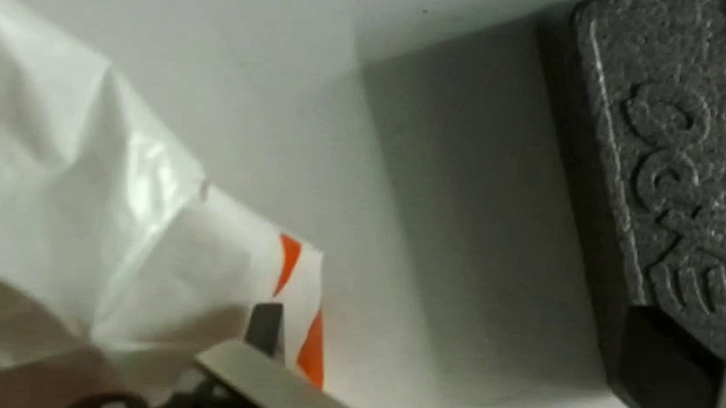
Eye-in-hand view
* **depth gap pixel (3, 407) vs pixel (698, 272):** 1 in
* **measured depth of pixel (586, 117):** 7 in
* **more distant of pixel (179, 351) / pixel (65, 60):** Pixel (179, 351)
